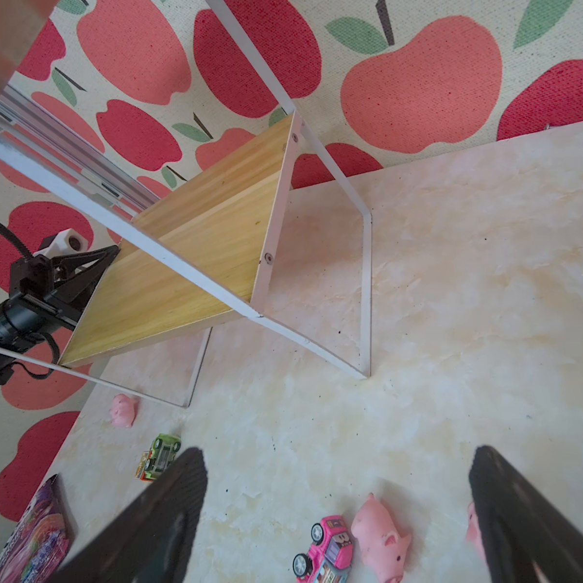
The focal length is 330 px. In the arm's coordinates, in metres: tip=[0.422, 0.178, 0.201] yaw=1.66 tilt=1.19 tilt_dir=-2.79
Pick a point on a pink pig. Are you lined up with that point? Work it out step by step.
Pink pig: at (383, 547)
Going straight down, the gripper lands at: (486, 516)
Gap right in the picture ≈ -0.066 m
Gap up in the picture ≈ -0.017 m
Picture right, in the arm's axes = (cos(yaw), sin(yaw)) = (cos(1.66), sin(1.66)) = (-0.089, 0.996)
Picture up, in the arm's axes = (-sin(yaw), cos(yaw)) = (-0.996, -0.089)
Move = gap right × picture right + gap up × picture up = -0.066 × (-0.089, 0.996) + (-0.017) × (-0.996, -0.089) = (0.023, -0.064) m
Goal = tip + move = (0.422, 0.178) + (0.023, -0.064) = (0.445, 0.114) m
Length of the move = √(0.023² + (-0.064)²) = 0.068 m
Lined up (within 0.02 m)? 0.068 ≥ 0.02, so no
